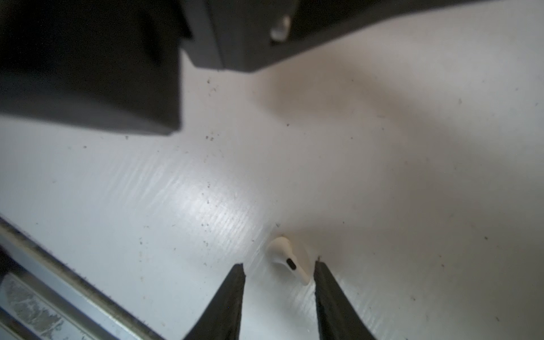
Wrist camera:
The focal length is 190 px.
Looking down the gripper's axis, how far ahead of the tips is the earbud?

I'd say 2.3 centimetres.

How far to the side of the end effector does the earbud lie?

0.2 centimetres right.

